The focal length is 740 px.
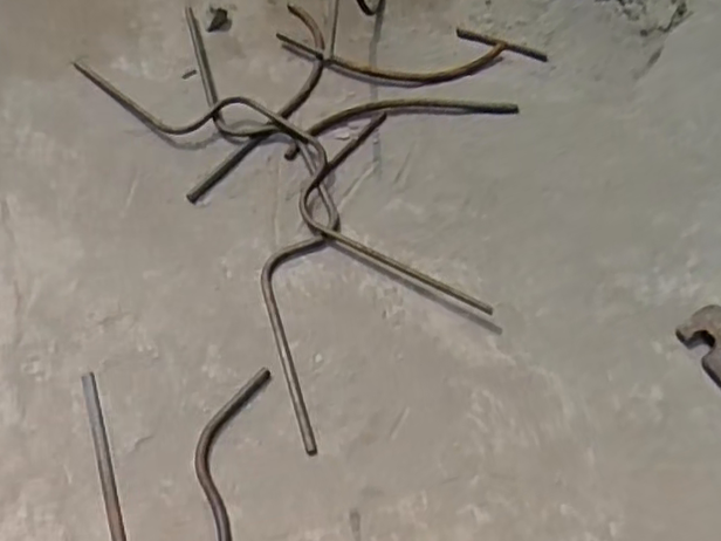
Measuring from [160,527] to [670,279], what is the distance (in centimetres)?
40.9

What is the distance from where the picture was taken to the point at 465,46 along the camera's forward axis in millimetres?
724

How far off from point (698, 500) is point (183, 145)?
492 mm

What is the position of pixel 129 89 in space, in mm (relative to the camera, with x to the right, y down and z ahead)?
(-218, -171, 696)

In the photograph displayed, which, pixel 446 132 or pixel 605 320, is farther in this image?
pixel 446 132

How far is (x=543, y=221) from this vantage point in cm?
60.5

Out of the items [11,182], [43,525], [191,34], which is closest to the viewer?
[43,525]

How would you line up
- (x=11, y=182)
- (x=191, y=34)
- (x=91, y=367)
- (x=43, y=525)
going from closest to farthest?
(x=43, y=525)
(x=91, y=367)
(x=11, y=182)
(x=191, y=34)

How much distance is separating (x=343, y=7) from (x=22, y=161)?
342 millimetres

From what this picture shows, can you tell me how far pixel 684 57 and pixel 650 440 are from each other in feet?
1.10

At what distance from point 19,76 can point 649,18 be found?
602mm

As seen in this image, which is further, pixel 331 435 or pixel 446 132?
pixel 446 132

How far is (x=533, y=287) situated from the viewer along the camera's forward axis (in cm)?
58.0

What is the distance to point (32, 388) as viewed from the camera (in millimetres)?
543

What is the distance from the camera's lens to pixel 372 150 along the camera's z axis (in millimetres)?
664

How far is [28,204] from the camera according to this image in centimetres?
62.6

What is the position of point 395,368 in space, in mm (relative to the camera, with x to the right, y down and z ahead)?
(26, 73, 556)

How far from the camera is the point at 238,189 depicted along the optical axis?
0.64 meters

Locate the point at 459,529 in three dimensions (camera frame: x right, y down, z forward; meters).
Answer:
(0.066, 0.173, 0.498)

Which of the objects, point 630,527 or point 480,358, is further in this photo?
point 480,358

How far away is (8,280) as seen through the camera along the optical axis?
589mm

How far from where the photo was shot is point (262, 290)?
58.8 centimetres

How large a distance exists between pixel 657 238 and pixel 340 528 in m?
0.33
